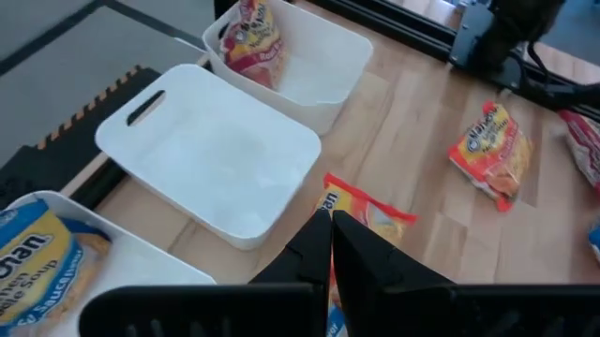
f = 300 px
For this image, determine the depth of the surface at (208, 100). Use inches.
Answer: 15.2 in.
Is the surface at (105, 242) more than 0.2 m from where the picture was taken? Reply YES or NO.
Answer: YES.
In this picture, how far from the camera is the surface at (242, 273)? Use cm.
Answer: 33.0 cm.
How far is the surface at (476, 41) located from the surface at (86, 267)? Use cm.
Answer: 66.5 cm.
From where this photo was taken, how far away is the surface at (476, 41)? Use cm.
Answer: 54.6 cm.
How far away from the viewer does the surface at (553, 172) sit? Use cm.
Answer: 46.1 cm.
